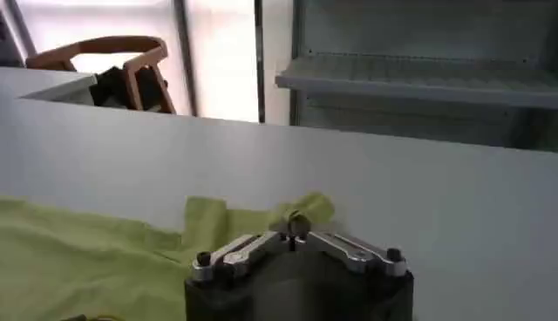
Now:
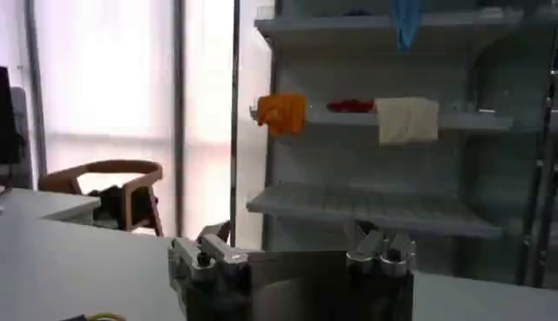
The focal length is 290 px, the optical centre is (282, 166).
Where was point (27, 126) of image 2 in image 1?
out of view
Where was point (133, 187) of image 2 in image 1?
[136, 66]
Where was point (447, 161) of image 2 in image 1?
[538, 13]
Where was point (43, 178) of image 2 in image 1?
[31, 60]
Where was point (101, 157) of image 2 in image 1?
[94, 34]
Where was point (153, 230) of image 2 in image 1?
[167, 117]
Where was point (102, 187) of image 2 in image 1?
[101, 70]
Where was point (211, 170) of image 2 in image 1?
[223, 44]
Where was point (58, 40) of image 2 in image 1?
out of view
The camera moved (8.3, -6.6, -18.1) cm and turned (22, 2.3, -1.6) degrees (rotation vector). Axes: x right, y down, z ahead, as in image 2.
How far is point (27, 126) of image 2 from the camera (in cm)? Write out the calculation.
Same point in image 1: out of view, so can't triangulate
Depth by eye ≈ 220.9 cm
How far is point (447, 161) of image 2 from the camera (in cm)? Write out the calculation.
Same point in image 1: (538, 13)
Lens distortion: small
Corrected for the turn = (538, 13) rotated by (-22, -2.3, 1.6) degrees = (495, 145)
Parallax in x = 495 - 447 = 48 px
Pixels from centre = 495 - 282 = 213 px
Depth = (focal length · move right - pixels from centre · move ahead) / parallax = (290 · 8.3 - 213 · (-18.1)) / 48 = (2407 - (-3855.3)) / 48 = 6262.3 / 48 = 130.5 cm
